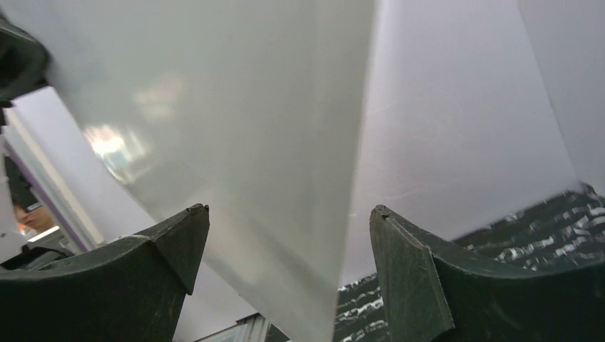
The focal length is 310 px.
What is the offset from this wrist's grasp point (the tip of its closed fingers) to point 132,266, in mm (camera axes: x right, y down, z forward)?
(-38, 7, -68)

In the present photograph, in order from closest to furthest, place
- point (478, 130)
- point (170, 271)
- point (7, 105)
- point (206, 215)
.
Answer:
1. point (170, 271)
2. point (206, 215)
3. point (7, 105)
4. point (478, 130)

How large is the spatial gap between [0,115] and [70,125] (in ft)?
1.092

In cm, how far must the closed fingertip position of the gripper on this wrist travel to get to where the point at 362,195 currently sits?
54.2

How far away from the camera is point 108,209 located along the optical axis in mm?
720

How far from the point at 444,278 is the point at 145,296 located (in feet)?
0.266

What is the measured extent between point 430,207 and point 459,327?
0.652 meters

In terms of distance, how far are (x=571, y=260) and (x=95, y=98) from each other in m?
0.650

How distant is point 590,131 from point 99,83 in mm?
745

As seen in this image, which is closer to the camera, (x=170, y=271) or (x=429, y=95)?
(x=170, y=271)

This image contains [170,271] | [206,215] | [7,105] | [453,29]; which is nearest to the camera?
[170,271]

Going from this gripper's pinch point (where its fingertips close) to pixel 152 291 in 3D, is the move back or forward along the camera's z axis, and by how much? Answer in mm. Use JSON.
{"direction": "back", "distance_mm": 57}

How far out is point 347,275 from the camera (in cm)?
71.1

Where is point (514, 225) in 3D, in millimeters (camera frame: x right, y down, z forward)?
(421, 102, 611)

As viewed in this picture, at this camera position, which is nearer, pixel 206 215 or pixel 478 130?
pixel 206 215

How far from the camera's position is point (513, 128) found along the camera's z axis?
62.5cm

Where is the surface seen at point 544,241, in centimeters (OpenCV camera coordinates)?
(42.3, 11.9, 53.5)

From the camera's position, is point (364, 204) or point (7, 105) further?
point (364, 204)

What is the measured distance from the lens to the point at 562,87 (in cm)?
57.0

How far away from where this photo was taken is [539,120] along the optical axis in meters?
0.619

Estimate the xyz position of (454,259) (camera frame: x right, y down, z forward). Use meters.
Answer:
(0.039, 0.022, 0.079)

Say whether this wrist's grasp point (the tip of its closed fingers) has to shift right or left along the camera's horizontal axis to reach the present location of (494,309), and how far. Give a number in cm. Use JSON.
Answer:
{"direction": "right", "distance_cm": 4.2}

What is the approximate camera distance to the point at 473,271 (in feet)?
0.216

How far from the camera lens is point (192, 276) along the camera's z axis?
0.127 m

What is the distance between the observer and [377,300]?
1.981 ft

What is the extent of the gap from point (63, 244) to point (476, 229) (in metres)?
0.923

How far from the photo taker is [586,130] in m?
0.560
